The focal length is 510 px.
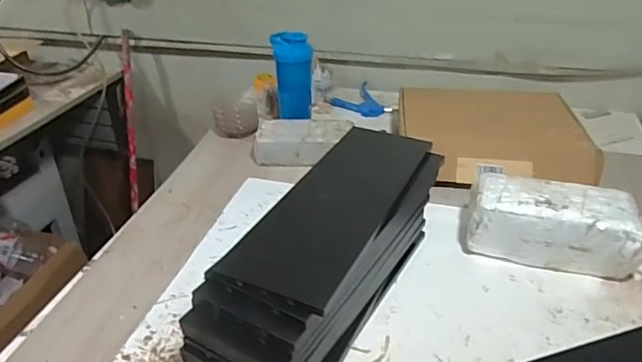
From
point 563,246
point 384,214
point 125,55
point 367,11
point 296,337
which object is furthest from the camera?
point 125,55

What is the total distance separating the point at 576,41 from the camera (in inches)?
51.09

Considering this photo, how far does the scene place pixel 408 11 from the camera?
1365 mm

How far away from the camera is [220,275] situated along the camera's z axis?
0.558m

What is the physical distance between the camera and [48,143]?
1785 millimetres

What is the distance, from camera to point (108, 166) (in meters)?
1.931

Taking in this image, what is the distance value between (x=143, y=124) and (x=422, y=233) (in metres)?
1.257

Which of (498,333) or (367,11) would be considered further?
(367,11)

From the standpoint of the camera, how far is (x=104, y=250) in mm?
852

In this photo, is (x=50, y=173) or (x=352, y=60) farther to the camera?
(x=50, y=173)

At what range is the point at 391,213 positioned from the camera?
26.19 inches

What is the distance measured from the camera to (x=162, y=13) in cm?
151.6

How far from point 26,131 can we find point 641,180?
1468 mm

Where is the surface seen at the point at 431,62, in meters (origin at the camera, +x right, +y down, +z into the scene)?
(0.304, -0.326, 1.399)

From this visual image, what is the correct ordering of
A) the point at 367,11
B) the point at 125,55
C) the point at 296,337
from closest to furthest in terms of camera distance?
the point at 296,337 → the point at 367,11 → the point at 125,55

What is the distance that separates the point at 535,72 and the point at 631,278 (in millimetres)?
719

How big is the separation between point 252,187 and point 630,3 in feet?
3.349

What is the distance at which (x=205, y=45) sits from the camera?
5.234ft

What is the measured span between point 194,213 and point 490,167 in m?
0.566

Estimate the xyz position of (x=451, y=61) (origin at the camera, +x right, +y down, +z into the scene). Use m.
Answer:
(0.357, -0.325, 1.384)

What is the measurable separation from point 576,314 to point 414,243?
0.815ft

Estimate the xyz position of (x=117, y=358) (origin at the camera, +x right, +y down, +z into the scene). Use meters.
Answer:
(-0.263, 0.229, 0.650)

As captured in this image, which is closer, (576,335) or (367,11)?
(576,335)
